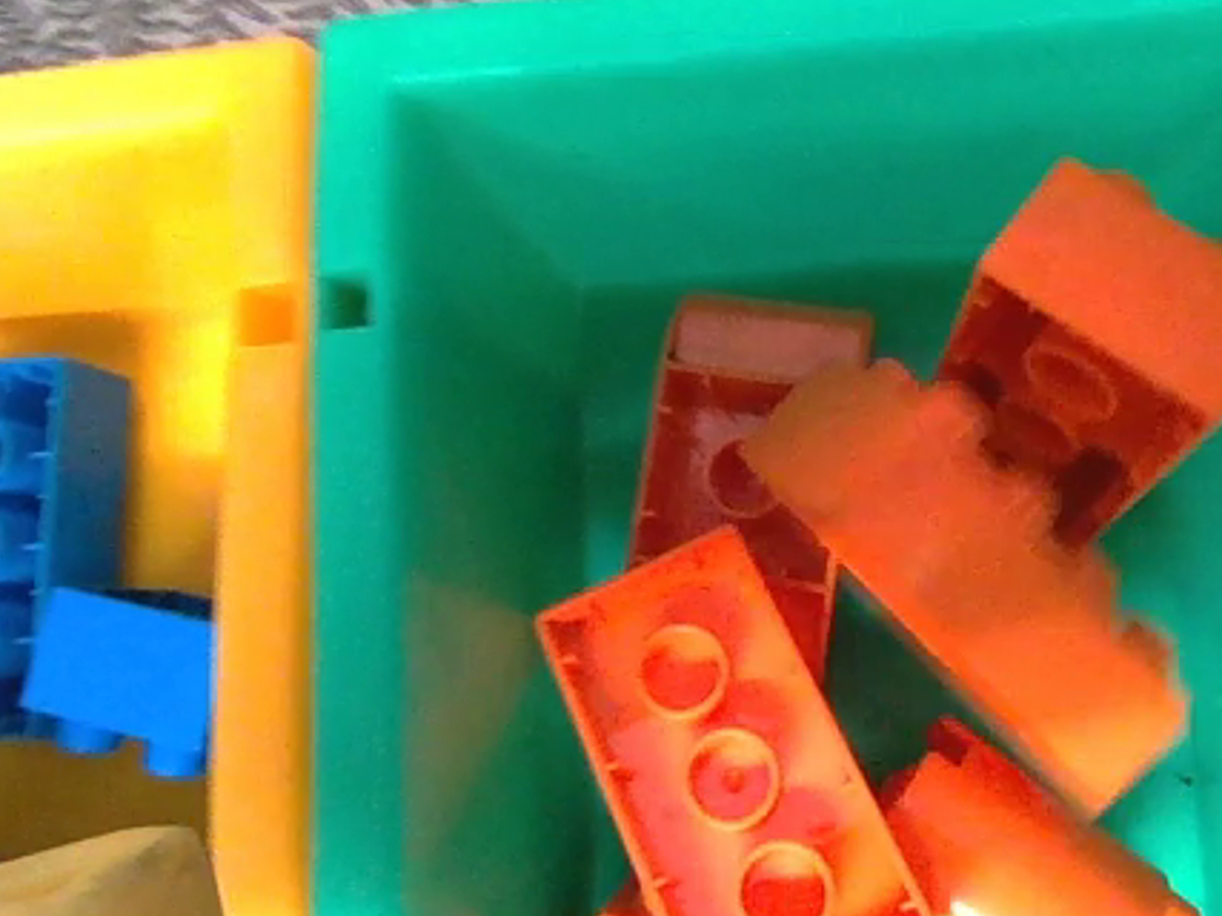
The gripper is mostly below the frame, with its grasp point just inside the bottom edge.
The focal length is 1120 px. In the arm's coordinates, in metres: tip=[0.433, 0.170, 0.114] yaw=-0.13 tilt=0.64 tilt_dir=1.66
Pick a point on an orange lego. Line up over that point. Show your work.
Orange lego: at (782, 891)
Where the gripper would land: (804, 795)
Offset right in the picture ≈ -0.003 m
Offset up in the picture ≈ -0.011 m
Picture right, in the arm's axes = (cos(yaw), sin(yaw)) = (cos(-0.13), sin(-0.13)) = (0.992, -0.130)
Picture up, in the arm's axes = (-sin(yaw), cos(yaw)) = (0.130, 0.992)
Move = offset right × picture right + offset up × picture up = -0.003 × (0.992, -0.130) + (-0.011) × (0.130, 0.992) = (-0.004, -0.011) m
Goal = tip + move = (0.433, 0.170) + (-0.004, -0.011) = (0.429, 0.159) m
Distance to move = √((-0.004)² + (-0.011)²) = 0.012 m
Already lined up (within 0.02 m)? 0.012 < 0.02, so yes
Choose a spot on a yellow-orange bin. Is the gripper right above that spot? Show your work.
Yellow-orange bin: at (101, 213)
Where the gripper would land: (804, 795)
Offset right in the picture ≈ -0.095 m
Offset up in the picture ≈ 0.080 m
Picture right, in the arm's axes = (cos(yaw), sin(yaw)) = (cos(-0.13), sin(-0.13)) = (0.992, -0.130)
Picture up, in the arm's axes = (-sin(yaw), cos(yaw)) = (0.130, 0.992)
Move = offset right × picture right + offset up × picture up = -0.095 × (0.992, -0.130) + 0.080 × (0.130, 0.992) = (-0.084, 0.092) m
Goal = tip + move = (0.433, 0.170) + (-0.084, 0.092) = (0.349, 0.262) m
Distance to move = √((-0.084)² + 0.092²) = 0.125 m
Lined up (within 0.02 m)? 0.125 ≥ 0.02, so no
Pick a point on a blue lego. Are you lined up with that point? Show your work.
Blue lego: at (12, 447)
Where the gripper would land: (804, 795)
Offset right in the picture ≈ -0.134 m
Offset up in the picture ≈ 0.054 m
Picture right, in the arm's axes = (cos(yaw), sin(yaw)) = (cos(-0.13), sin(-0.13)) = (0.992, -0.130)
Picture up, in the arm's axes = (-sin(yaw), cos(yaw)) = (0.130, 0.992)
Move = offset right × picture right + offset up × picture up = -0.134 × (0.992, -0.130) + 0.054 × (0.130, 0.992) = (-0.126, 0.071) m
Goal = tip + move = (0.433, 0.170) + (-0.126, 0.071) = (0.307, 0.241) m
Distance to move = √((-0.126)² + 0.071²) = 0.145 m
Lined up (within 0.02 m)? 0.145 ≥ 0.02, so no
